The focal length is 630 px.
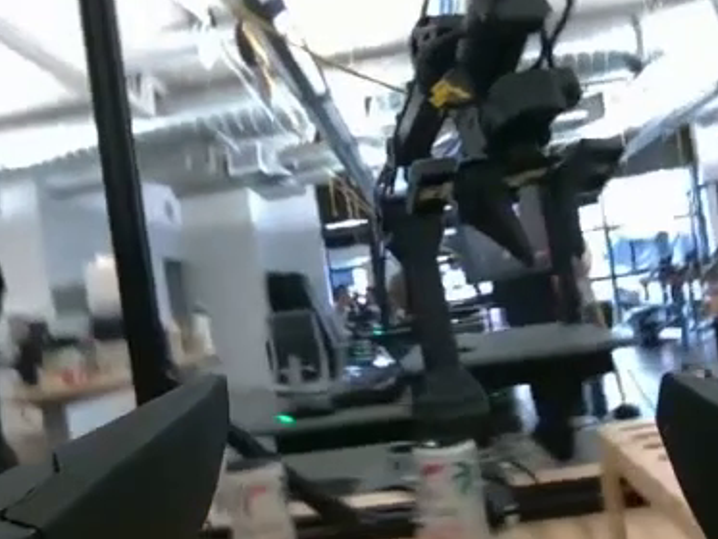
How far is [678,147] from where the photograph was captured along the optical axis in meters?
4.825

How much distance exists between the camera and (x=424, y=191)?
51.2 cm

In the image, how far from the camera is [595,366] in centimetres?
122.7

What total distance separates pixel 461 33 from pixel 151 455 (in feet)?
1.684

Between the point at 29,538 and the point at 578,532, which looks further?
the point at 578,532

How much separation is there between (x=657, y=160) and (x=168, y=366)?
4948 mm

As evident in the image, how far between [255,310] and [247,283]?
233 mm

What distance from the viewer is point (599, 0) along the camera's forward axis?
3846 millimetres

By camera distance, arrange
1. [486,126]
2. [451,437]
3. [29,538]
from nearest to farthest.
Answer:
[29,538] → [486,126] → [451,437]

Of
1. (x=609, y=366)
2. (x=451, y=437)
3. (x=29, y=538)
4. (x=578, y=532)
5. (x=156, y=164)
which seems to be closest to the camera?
(x=29, y=538)

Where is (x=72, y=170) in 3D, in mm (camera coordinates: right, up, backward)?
(-2200, 758, -4904)

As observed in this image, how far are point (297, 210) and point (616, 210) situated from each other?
102.60 inches

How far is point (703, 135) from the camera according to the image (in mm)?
4777

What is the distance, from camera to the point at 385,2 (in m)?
3.656

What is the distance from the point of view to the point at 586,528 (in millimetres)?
643

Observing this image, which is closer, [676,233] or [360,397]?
[360,397]

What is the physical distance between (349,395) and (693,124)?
459.6 cm

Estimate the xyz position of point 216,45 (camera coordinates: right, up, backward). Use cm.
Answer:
(-90.9, 143.9, -407.8)

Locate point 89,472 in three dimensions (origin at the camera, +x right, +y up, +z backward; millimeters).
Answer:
(-30, -23, -70)

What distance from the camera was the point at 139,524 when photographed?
3.04 inches

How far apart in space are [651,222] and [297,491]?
187.56 inches

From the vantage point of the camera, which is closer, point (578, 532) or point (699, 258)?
point (578, 532)

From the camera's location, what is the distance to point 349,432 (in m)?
1.258
